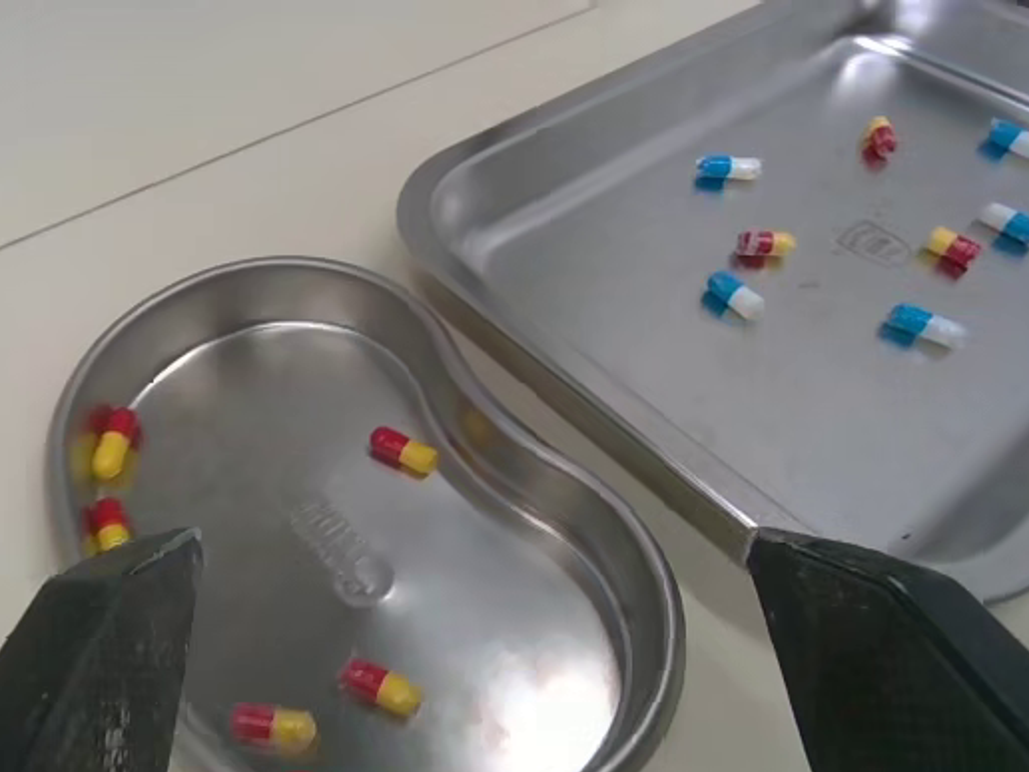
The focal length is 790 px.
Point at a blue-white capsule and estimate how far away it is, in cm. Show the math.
Pixel: (724, 288)
Edge pixels: (710, 276), (761, 314)
Size in pixels = √((761 − 710)² + (314 − 276)²) = 64 px
Physical size ≈ 2.0 cm
Depth = focal length × physical size ÷ size in pixels = 790 × 2.0 ÷ 64 = 24.7 cm
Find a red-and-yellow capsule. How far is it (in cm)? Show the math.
Pixel: (365, 679)
Edge pixels: (343, 670), (419, 704)
Size in pixels = √((419 − 343)² + (704 − 670)²) = 83 px
Physical size ≈ 1.9 cm
Depth = focal length × physical size ÷ size in pixels = 790 × 1.9 ÷ 83 = 18.1 cm
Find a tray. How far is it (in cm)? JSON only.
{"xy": [499, 579], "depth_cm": 18.7}
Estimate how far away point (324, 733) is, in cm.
16.5
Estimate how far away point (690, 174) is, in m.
0.30
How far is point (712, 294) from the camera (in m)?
0.26
